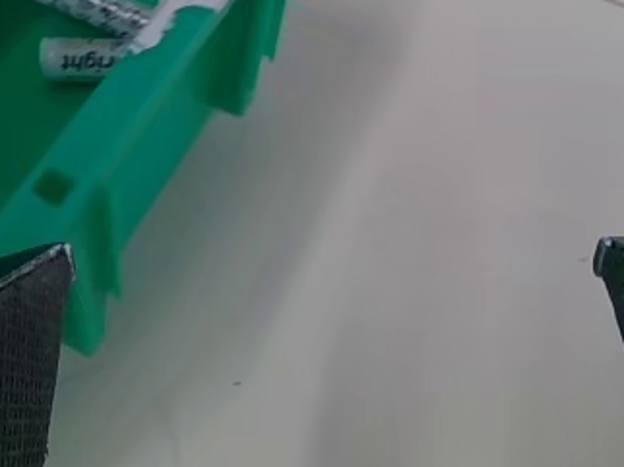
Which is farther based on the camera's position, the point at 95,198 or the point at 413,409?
the point at 413,409

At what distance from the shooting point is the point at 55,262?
9.2 cm

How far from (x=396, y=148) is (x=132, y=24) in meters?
0.095

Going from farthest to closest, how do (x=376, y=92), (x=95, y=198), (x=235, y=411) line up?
(x=376, y=92) > (x=235, y=411) > (x=95, y=198)

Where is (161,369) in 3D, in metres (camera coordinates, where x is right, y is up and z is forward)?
(-0.039, -0.035, 0.195)

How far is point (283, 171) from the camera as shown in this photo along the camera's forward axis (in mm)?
235

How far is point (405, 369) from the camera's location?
0.209 metres

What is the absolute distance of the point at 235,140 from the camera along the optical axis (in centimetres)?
23.6

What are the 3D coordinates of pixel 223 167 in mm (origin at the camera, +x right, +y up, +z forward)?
(-27, 20, 230)

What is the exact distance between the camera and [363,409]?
201 mm

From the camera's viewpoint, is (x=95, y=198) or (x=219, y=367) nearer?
(x=95, y=198)

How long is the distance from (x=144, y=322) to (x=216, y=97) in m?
0.075

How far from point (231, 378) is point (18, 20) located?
14.5 cm

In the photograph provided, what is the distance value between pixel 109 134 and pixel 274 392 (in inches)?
3.32

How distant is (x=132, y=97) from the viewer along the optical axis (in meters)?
0.155

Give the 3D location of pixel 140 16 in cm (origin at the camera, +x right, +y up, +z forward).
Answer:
(-5.6, 7.1, 24.5)

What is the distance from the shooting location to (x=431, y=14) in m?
0.284

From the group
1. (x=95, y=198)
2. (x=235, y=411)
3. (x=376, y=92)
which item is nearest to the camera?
(x=95, y=198)

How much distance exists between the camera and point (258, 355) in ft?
0.666

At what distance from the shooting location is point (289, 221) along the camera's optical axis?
8.91 inches

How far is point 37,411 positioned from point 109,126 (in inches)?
3.15

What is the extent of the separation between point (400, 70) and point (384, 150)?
3.6 centimetres

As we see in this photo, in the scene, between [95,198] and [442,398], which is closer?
[95,198]
